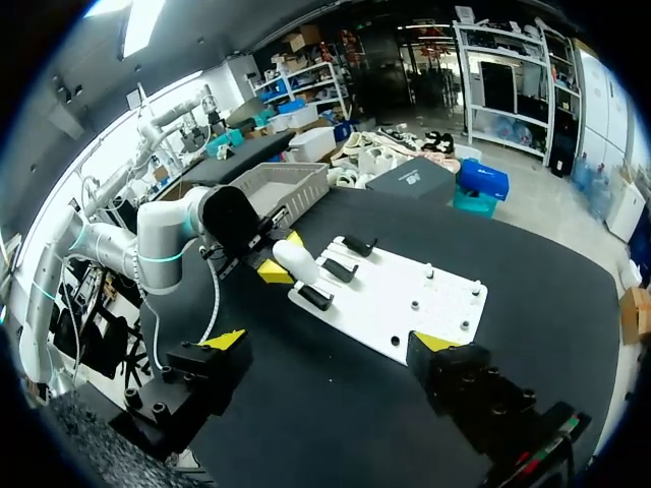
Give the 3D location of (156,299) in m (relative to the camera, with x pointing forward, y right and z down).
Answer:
(0.502, -0.547, 0.139)

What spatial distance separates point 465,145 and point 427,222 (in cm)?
272.9

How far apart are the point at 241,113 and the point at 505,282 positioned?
4.264 metres

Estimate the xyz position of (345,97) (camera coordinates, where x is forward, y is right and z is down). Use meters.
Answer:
(2.849, 0.255, -2.629)

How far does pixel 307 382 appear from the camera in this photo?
0.263 meters

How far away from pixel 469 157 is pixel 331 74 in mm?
2813

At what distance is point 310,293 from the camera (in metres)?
0.324

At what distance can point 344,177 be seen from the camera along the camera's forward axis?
947mm

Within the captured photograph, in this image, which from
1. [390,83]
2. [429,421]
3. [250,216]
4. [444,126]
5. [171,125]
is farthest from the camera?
[390,83]

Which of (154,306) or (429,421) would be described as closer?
(429,421)

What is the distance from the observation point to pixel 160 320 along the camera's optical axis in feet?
1.425

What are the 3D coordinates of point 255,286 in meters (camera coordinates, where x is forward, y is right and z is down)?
(0.418, -0.152, 0.063)

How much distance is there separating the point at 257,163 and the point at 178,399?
145.9cm

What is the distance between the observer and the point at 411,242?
1.247 ft

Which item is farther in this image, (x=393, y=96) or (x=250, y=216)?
(x=393, y=96)

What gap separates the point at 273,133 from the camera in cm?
279.1

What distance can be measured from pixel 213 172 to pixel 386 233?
1450 mm

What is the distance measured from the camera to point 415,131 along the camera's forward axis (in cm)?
273.6

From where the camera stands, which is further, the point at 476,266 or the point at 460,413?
the point at 476,266

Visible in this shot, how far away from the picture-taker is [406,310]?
0.289 m

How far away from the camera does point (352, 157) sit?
43.18 inches

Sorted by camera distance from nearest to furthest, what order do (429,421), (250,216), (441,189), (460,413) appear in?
(460,413) < (429,421) < (250,216) < (441,189)

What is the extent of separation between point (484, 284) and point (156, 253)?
565 millimetres
